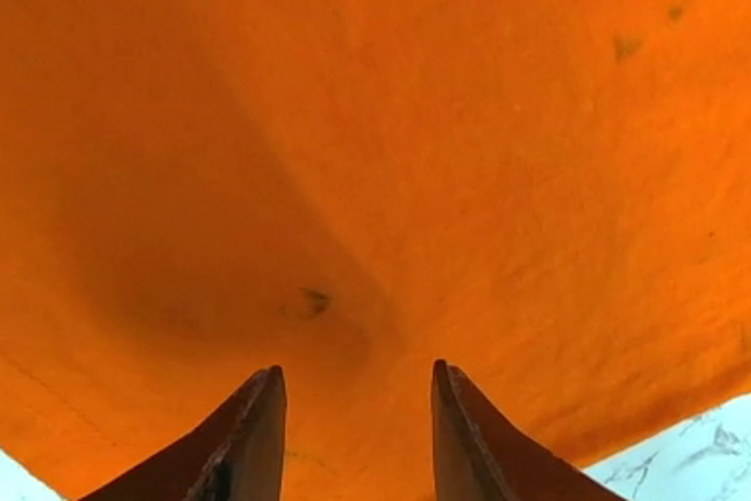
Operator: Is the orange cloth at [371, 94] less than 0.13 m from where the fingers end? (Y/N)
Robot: Y.
